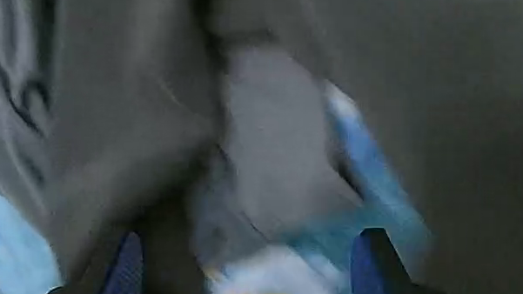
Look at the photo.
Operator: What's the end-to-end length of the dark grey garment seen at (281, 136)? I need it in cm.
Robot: Approx. 8.7 cm.
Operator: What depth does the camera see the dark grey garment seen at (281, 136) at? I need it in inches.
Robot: Approx. 9.5 in.
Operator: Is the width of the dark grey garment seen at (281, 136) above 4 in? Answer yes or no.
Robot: No.
